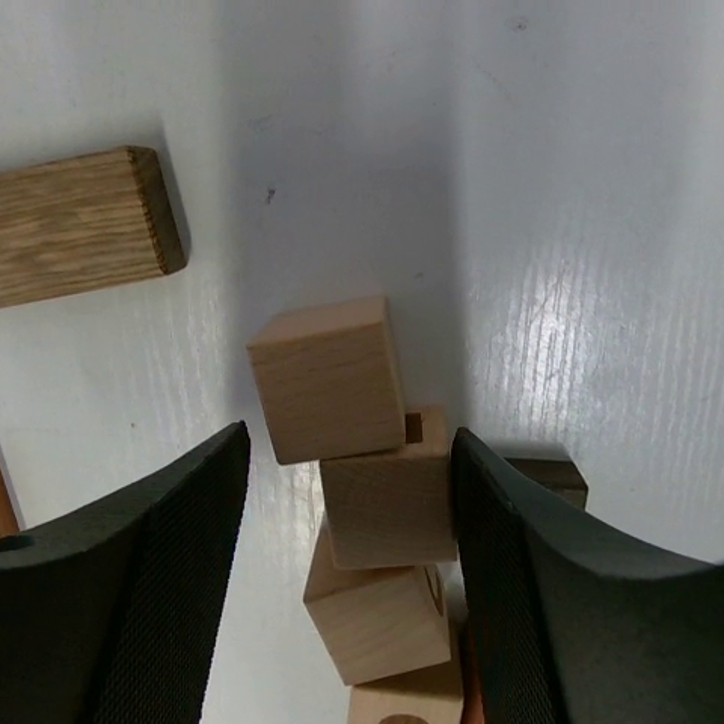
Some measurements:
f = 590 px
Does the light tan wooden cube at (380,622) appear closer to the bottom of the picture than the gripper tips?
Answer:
Yes.
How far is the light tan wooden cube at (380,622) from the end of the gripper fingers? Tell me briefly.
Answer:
Right now, the light tan wooden cube at (380,622) is 4.7 cm from the gripper tips.
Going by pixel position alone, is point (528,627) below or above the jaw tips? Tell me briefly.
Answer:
Point (528,627) appears below the jaw tips in the picture.
